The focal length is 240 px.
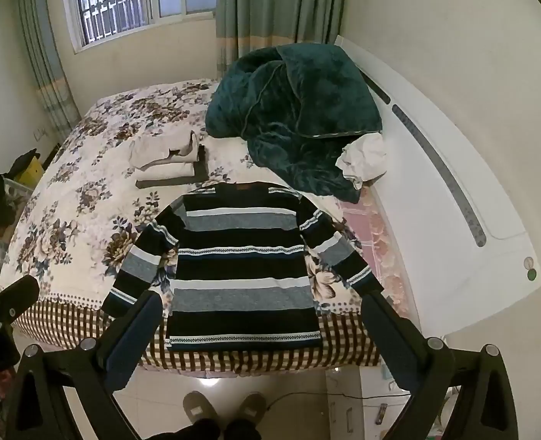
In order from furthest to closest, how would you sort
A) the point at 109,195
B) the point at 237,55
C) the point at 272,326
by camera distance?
1. the point at 237,55
2. the point at 109,195
3. the point at 272,326

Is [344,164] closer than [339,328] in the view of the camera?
No

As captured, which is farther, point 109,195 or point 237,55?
point 237,55

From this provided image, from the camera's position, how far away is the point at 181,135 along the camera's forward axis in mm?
745

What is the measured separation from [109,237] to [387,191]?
3.413ft

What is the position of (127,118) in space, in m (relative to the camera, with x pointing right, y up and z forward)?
(-0.805, 0.587, 1.037)

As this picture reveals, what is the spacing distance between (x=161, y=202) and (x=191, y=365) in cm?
55.0

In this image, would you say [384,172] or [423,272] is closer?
[423,272]

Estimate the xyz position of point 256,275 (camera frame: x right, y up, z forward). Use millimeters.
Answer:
(-38, -151, 615)

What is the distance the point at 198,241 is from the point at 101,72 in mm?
1690

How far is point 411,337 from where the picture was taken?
0.068 meters

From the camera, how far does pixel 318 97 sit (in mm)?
816

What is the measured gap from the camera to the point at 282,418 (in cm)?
67.7

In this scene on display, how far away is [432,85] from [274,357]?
3.114 ft

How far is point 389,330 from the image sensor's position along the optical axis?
7.9 centimetres

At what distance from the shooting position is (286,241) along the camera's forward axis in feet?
2.286

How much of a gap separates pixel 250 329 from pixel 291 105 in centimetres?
85.2

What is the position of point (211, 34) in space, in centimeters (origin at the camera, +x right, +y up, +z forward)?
(-38.7, 127.9, 116.3)

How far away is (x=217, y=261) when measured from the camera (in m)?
0.628

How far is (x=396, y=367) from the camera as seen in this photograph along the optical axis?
0.068 m

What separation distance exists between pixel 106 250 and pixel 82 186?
397 millimetres

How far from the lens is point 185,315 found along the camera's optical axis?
513mm

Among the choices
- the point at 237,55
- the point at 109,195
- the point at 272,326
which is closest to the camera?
the point at 272,326
